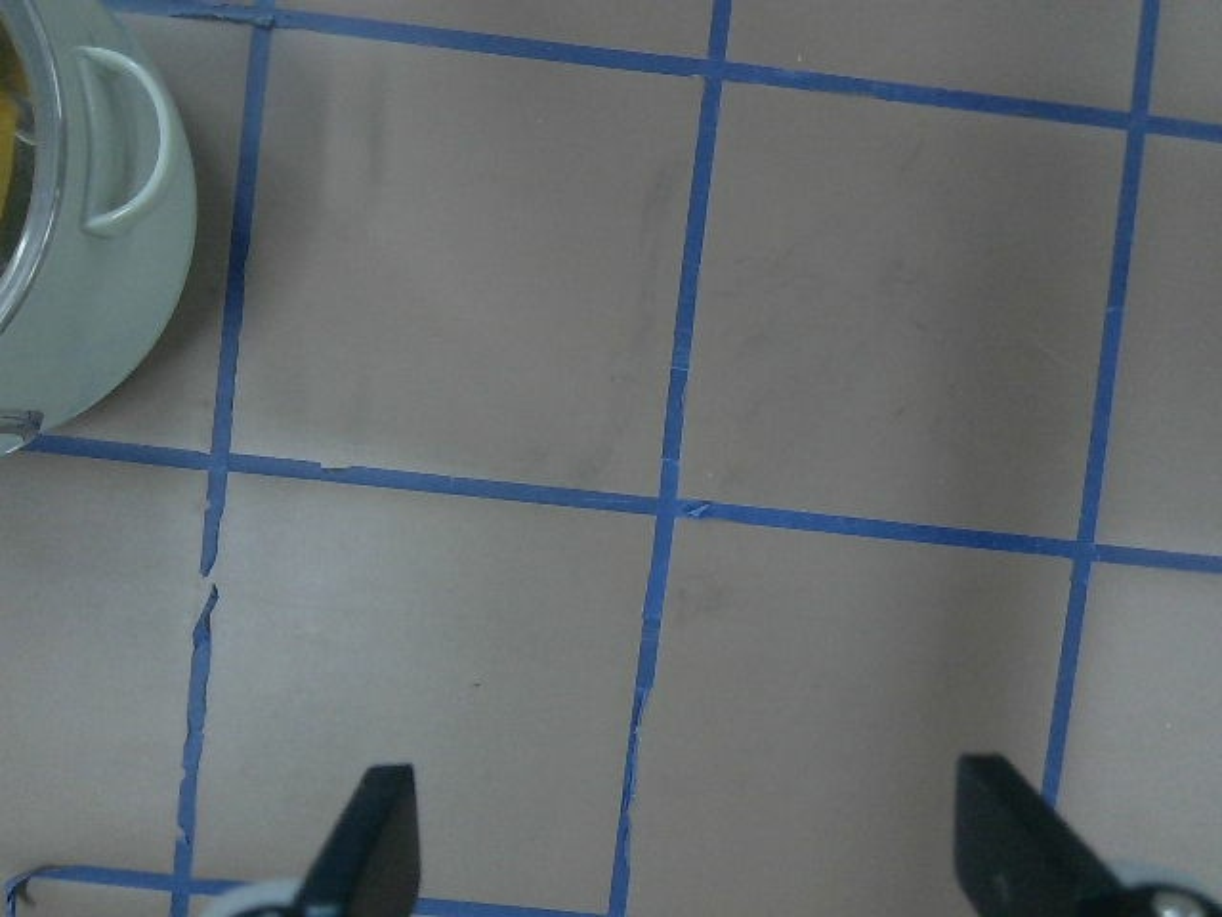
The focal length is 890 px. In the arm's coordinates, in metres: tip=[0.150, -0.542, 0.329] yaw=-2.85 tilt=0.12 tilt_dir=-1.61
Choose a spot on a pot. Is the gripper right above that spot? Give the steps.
Pot: at (96, 157)
Spot straight below the gripper: (620, 574)
Gap right in the image ≈ -0.209 m
Gap up in the image ≈ 0.186 m
Image right, in the arm's axes = (cos(yaw), sin(yaw)) = (cos(-2.85), sin(-2.85)) = (-0.958, -0.287)
Image up, in the arm's axes = (-sin(yaw), cos(yaw)) = (0.287, -0.958)
Move = gap right × image right + gap up × image up = -0.209 × (-0.958, -0.287) + 0.186 × (0.287, -0.958) = (0.254, -0.118) m
Goal = tip + move = (0.150, -0.542) + (0.254, -0.118) = (0.404, -0.660) m
Length of the move = √(0.254² + (-0.118)²) = 0.280 m
Lined up (within 0.02 m)? 0.280 ≥ 0.02, so no
